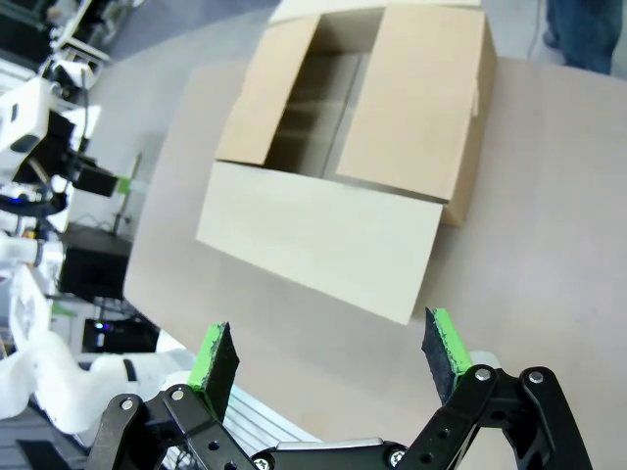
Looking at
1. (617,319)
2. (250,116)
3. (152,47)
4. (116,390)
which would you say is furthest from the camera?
(152,47)

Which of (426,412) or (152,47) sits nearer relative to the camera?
(426,412)

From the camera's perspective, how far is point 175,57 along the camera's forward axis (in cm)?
247.8

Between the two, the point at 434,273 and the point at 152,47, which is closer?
the point at 434,273

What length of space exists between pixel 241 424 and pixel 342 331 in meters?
0.37

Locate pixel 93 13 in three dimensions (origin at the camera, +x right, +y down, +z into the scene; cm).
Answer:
(-259.3, -269.7, 298.4)

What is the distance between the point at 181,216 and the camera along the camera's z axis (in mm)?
702

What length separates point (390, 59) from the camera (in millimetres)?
361

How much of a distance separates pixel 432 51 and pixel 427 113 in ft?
0.26

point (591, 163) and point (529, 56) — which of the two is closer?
point (591, 163)

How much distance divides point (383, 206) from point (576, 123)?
0.28 m

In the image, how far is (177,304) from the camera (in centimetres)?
66.9

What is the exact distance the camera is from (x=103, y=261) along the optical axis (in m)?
1.59

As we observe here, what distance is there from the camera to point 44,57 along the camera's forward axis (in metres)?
3.01

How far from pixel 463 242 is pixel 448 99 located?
6.81 inches

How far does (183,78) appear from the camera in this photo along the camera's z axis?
7.738ft

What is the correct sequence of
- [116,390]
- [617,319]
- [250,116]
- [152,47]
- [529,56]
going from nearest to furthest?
[617,319] → [250,116] → [116,390] → [529,56] → [152,47]

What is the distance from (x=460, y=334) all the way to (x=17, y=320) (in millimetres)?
2422

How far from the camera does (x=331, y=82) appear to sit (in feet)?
1.79

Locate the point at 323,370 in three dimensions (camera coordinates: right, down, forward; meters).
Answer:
(0.013, 0.179, 0.481)

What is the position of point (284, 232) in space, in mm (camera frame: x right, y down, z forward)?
(-35, -12, 419)

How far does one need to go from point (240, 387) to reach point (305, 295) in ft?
0.66

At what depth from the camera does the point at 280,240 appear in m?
0.42
